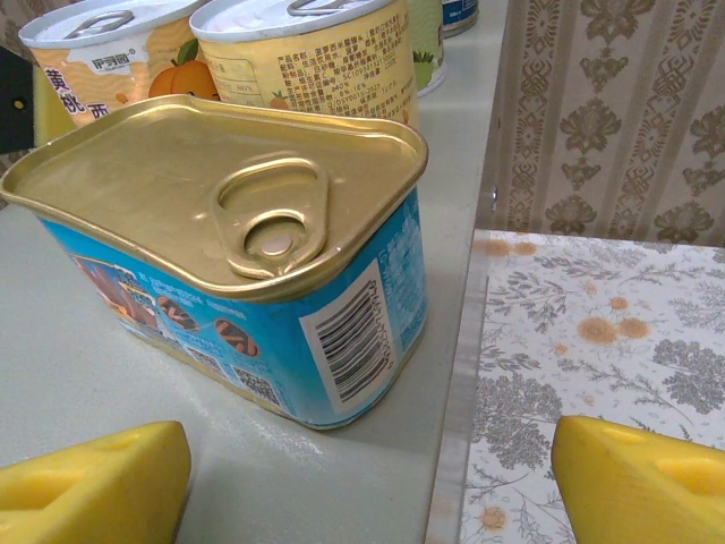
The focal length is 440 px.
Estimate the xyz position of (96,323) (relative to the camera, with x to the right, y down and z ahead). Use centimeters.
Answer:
(-8.4, 1.6, 13.8)

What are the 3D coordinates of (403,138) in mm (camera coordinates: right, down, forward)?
(8, -27, 89)

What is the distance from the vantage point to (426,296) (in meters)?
0.112

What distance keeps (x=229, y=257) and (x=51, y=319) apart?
10.9 cm

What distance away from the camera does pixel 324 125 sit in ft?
0.321

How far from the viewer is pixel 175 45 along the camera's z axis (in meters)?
0.169

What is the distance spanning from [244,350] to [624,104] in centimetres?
57.9

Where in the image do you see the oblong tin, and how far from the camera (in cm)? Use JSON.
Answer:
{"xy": [227, 262], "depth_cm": 7.1}

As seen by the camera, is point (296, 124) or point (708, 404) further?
point (708, 404)

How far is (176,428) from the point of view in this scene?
8.9 centimetres

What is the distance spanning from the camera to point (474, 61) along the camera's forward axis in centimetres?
24.5

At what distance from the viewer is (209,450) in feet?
0.333

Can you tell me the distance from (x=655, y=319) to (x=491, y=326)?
0.190 m

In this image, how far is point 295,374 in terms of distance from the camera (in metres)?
0.083

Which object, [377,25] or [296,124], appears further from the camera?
[377,25]

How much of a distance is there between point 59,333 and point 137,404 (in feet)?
0.149

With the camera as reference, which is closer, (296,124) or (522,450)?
(296,124)

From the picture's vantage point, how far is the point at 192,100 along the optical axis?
11.8 centimetres
